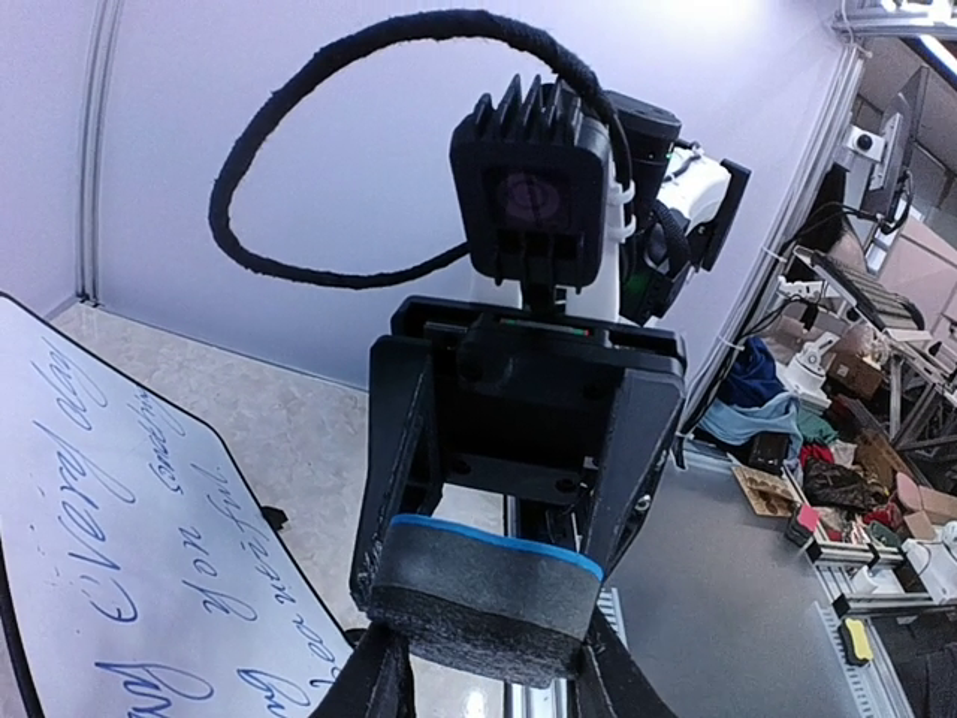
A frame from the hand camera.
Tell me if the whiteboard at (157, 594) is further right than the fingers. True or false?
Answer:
false
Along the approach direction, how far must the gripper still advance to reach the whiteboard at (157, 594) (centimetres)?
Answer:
9.1
